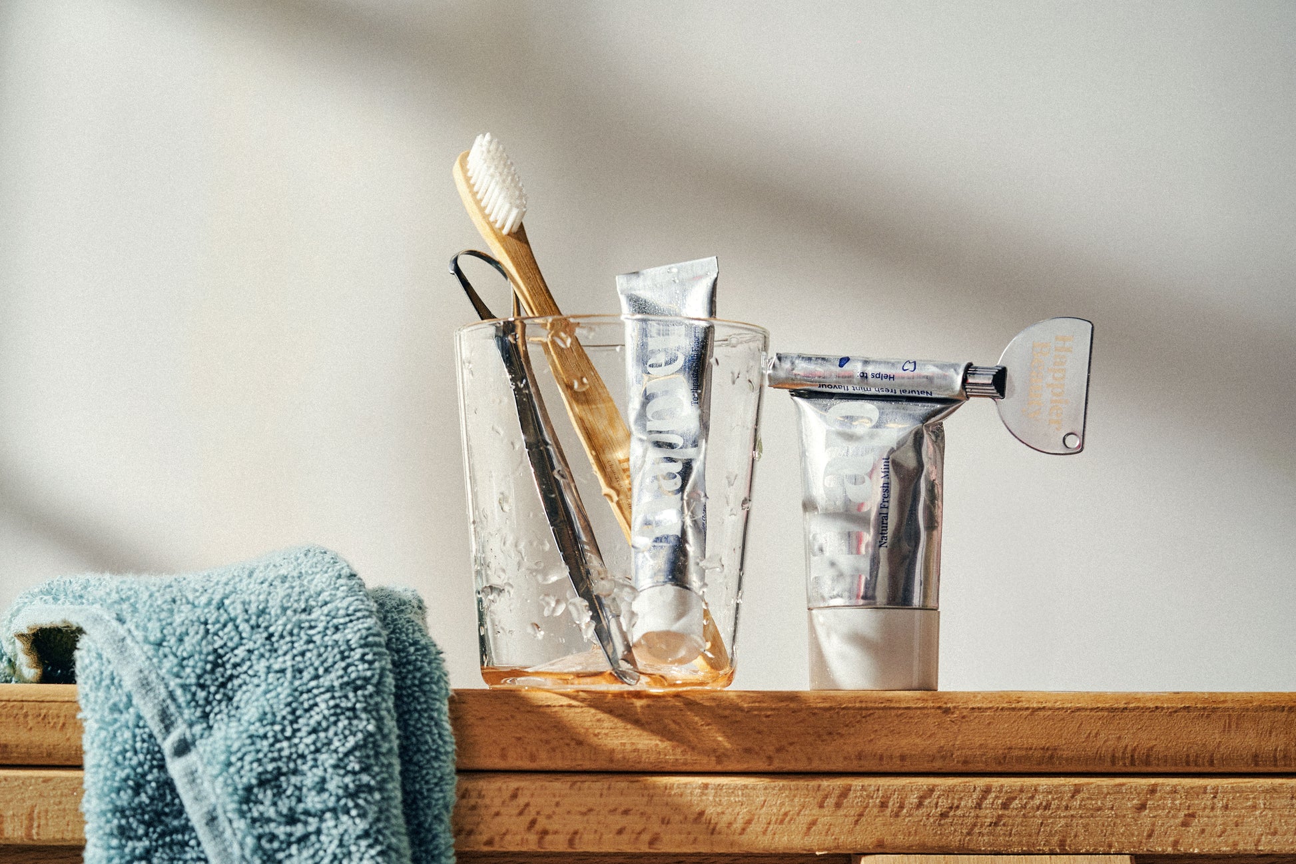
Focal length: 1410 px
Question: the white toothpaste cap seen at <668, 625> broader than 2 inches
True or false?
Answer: False

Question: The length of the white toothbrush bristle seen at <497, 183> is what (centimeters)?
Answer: Roughly 3 centimeters

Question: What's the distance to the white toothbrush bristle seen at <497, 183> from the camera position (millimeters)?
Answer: Roughly 442 millimeters

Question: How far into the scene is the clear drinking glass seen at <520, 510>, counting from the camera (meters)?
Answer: Roughly 0.42 meters

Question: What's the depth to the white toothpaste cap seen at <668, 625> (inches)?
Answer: Roughly 16 inches

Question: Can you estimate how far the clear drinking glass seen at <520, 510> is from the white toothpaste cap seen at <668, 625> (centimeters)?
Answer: Roughly 6 centimeters

